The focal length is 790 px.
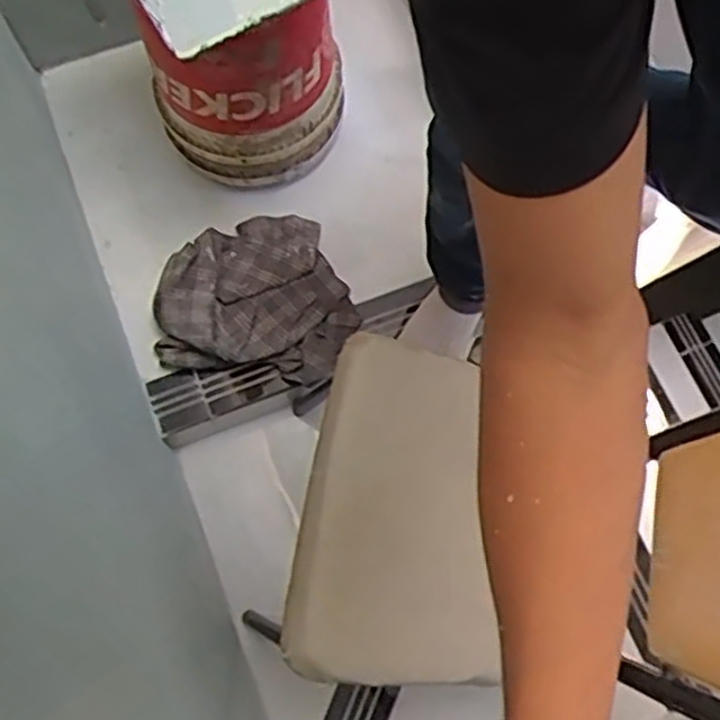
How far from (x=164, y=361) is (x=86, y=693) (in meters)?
0.519

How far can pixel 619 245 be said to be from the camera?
32.5cm

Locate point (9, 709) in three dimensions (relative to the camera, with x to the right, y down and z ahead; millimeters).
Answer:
(-495, 494, 1120)

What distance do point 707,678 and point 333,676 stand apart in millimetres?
366

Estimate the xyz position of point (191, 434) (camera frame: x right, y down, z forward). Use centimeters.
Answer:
(-29.0, 12.9, 136.0)

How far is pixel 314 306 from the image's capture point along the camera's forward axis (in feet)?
4.398

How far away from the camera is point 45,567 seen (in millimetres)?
1213

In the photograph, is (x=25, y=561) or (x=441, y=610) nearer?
(x=441, y=610)

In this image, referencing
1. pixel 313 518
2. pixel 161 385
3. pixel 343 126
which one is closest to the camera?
pixel 313 518

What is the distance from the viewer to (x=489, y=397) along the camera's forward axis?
36.1cm

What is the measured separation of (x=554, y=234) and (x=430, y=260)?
3.106ft

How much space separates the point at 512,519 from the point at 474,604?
0.559 metres

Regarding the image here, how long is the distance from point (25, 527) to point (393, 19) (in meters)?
1.099

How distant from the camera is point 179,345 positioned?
1288 mm

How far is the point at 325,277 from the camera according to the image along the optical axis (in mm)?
1366

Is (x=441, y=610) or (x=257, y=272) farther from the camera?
(x=257, y=272)

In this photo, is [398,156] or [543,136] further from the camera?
[398,156]

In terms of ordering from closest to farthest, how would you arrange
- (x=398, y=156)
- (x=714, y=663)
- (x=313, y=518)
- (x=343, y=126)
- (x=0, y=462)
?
(x=714, y=663)
(x=313, y=518)
(x=0, y=462)
(x=343, y=126)
(x=398, y=156)

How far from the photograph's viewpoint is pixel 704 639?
770 mm

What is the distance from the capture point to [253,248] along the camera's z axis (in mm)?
1365

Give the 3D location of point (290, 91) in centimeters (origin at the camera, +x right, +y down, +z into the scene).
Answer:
(-10.6, -41.3, 120.6)

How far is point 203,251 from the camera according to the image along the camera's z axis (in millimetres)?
1322

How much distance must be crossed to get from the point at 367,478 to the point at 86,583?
0.602 m
